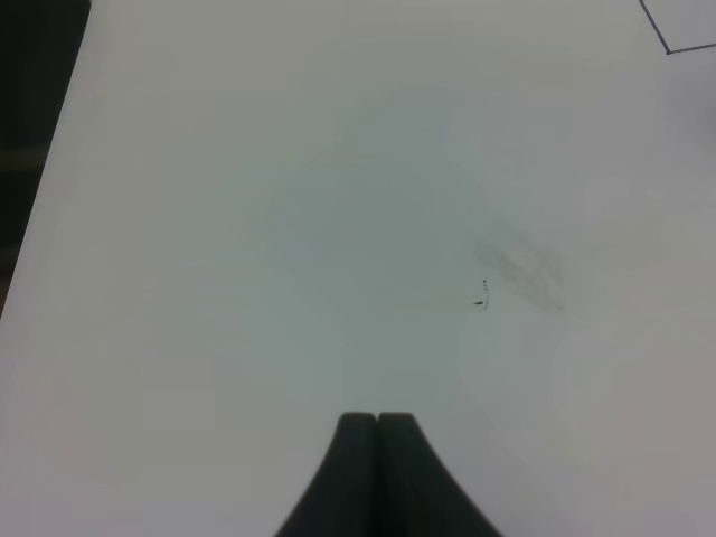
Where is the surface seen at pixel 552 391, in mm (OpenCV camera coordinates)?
(100, 64, 349)

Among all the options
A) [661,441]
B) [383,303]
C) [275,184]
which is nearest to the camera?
[661,441]

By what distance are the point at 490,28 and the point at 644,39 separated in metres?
0.107

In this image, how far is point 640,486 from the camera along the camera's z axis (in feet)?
1.044

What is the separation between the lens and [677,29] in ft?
1.577

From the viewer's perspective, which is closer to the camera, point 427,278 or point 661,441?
point 661,441

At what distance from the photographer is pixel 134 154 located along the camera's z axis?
1.556 feet

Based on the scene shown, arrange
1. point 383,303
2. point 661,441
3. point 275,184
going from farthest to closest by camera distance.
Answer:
point 275,184 → point 383,303 → point 661,441

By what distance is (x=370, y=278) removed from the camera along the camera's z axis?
0.401m

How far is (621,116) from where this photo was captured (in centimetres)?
44.1

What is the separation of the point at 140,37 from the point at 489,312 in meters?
0.365

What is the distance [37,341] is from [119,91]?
21.0 cm

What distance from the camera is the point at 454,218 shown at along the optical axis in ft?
1.366

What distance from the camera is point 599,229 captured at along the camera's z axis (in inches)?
15.62

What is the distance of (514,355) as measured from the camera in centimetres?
36.2

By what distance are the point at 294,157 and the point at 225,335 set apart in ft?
0.452

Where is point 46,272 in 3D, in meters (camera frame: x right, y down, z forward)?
(-0.192, 0.005, 0.425)

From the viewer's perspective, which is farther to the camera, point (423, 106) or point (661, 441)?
point (423, 106)

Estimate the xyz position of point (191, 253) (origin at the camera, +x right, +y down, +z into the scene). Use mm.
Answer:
(-102, -7, 423)

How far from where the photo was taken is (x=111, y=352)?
0.388m

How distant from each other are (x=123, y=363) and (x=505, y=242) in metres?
0.229

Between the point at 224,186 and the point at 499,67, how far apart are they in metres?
0.210
